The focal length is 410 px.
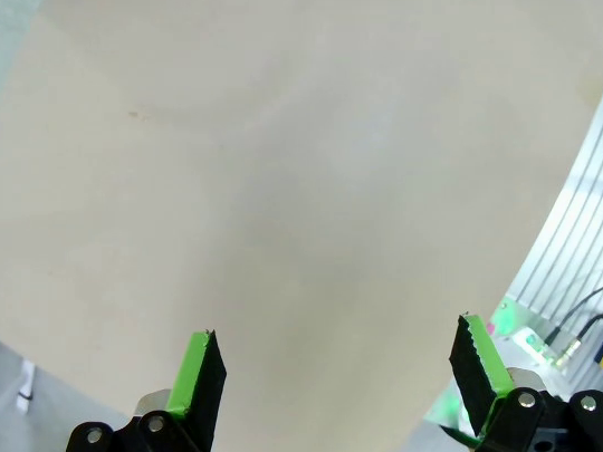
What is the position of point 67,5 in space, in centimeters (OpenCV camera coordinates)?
(-24.8, -23.3, 33.2)

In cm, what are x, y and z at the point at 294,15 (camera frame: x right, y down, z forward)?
(-0.8, -20.0, 34.8)

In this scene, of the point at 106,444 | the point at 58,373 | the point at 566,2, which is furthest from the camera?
the point at 58,373

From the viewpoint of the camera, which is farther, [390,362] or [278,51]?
[390,362]

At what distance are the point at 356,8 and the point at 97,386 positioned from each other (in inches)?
19.79

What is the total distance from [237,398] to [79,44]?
0.418 m

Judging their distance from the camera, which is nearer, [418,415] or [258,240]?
[258,240]

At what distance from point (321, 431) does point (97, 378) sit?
10.74 inches

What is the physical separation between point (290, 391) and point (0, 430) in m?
2.005

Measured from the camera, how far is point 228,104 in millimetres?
363

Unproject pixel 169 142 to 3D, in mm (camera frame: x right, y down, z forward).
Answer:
(-126, -80, 368)

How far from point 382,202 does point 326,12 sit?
0.631 feet

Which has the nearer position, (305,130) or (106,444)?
(106,444)

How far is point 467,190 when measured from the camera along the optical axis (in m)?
0.388

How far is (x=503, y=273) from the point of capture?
0.409 m

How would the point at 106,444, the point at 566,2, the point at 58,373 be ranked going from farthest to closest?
the point at 58,373 → the point at 566,2 → the point at 106,444

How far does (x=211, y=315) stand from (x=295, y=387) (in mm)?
123

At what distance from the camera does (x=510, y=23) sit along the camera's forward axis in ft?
1.161

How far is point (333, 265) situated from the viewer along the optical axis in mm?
397

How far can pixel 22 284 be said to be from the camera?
38.9 cm

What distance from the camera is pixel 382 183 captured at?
0.383 m

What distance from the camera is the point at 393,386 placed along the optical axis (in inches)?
16.89

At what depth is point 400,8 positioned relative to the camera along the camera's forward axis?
1.146ft
